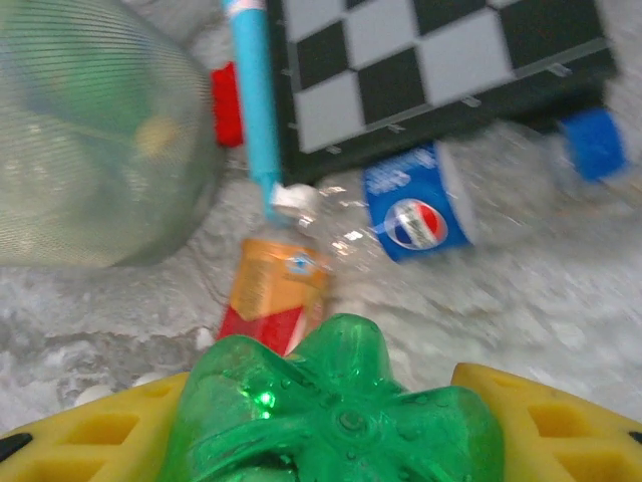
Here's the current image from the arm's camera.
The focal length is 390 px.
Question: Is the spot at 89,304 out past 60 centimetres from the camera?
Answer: nope

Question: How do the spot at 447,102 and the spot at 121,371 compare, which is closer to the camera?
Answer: the spot at 447,102

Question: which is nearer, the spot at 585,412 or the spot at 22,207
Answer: the spot at 585,412

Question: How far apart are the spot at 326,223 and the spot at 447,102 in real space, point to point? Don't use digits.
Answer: nine centimetres

